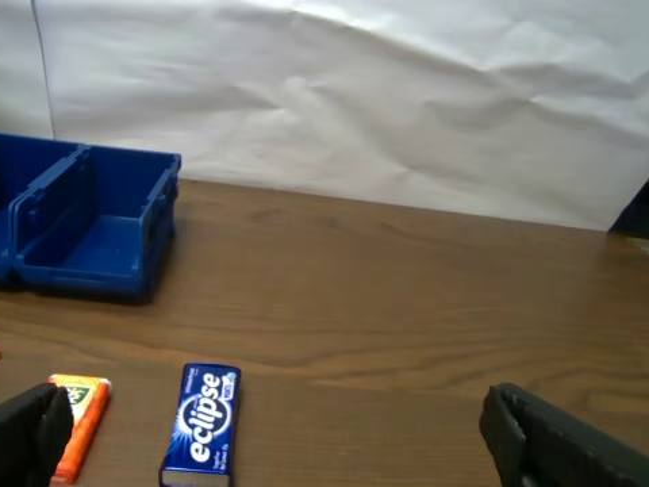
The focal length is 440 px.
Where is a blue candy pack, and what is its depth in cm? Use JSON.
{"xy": [198, 461], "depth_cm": 23.3}
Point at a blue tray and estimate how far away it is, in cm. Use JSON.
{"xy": [45, 210], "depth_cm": 36.3}
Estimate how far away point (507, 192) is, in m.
0.604
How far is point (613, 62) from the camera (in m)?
0.511
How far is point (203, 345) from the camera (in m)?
0.345
